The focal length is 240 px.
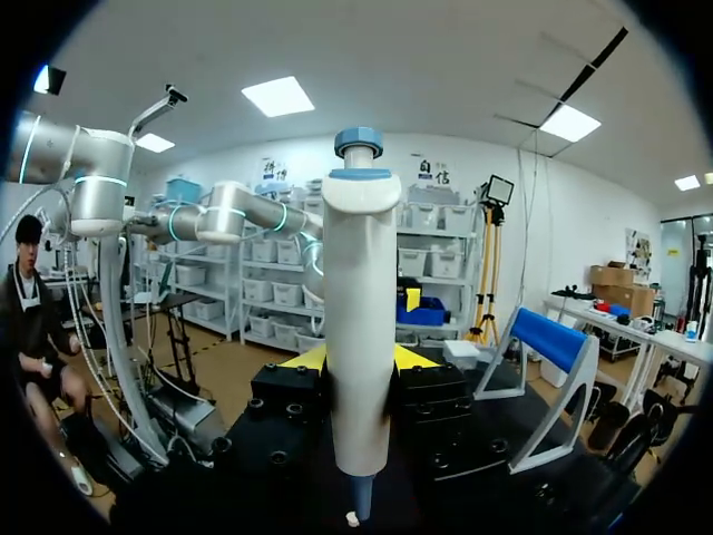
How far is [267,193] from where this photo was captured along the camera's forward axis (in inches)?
108.36

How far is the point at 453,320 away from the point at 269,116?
116.74 inches

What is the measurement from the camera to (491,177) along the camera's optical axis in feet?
5.162

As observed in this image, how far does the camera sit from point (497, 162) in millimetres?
2353

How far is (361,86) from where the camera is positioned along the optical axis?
67.81 inches

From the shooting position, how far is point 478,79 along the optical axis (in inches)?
53.11

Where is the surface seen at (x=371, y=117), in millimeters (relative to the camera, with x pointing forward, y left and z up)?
(2269, -112, 1587)

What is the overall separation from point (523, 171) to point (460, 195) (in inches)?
39.31

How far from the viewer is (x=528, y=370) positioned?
6.153 ft

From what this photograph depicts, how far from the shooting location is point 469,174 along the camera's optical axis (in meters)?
2.419

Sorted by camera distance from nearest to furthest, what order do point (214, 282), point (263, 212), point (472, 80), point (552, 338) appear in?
point (552, 338) → point (263, 212) → point (472, 80) → point (214, 282)

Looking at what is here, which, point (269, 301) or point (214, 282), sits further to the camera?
point (214, 282)

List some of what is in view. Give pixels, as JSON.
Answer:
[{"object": "pipette", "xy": [361, 324]}]

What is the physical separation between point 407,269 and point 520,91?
1981 mm

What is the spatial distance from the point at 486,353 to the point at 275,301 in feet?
6.678

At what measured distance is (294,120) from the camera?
236.5cm

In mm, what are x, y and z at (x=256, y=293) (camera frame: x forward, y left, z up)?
(2265, 1091, -345)
